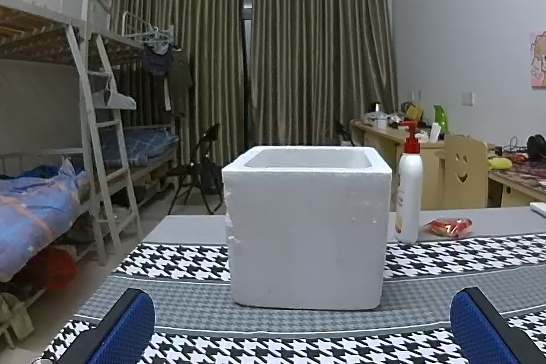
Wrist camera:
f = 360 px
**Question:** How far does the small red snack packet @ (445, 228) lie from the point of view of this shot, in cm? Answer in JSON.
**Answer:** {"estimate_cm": 59.6}

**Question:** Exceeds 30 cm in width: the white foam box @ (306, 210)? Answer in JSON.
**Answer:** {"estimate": false}

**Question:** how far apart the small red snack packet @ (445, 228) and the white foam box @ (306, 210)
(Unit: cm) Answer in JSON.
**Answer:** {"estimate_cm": 34.4}

